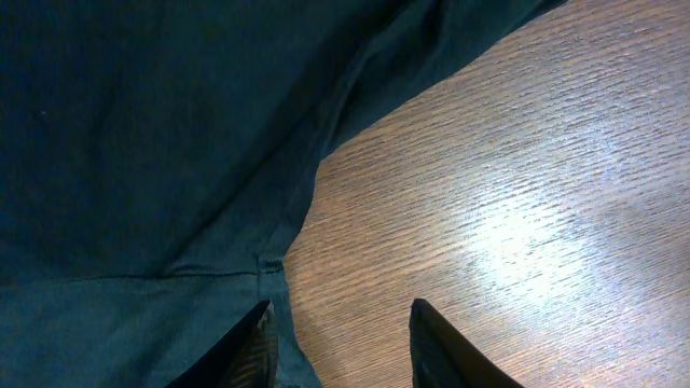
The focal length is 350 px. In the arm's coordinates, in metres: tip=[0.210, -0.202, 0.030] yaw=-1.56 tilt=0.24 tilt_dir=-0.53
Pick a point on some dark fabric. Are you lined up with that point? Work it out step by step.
Dark fabric: pixel (183, 102)
Spot straight below the gripper: (330, 255)
Offset right in the picture ≈ -0.047 m
Offset up in the picture ≈ 0.057 m
Picture right, in the arm's axes = (cos(yaw), sin(yaw)) = (cos(-1.56), sin(-1.56)) = (0.011, -1.000)
Picture up, in the arm's axes = (-sin(yaw), cos(yaw)) = (1.000, 0.011)
Move = offset right * picture right + offset up * picture up = -0.047 * (0.011, -1.000) + 0.057 * (1.000, 0.011) = (0.056, 0.048) m
New position = tip + move = (0.210, -0.202) + (0.056, 0.048) = (0.266, -0.154) m
Distance to move = sqrt(0.056^2 + 0.048^2) = 0.074 m
Lined up (within 0.02 m)? 0.074 >= 0.02, so no
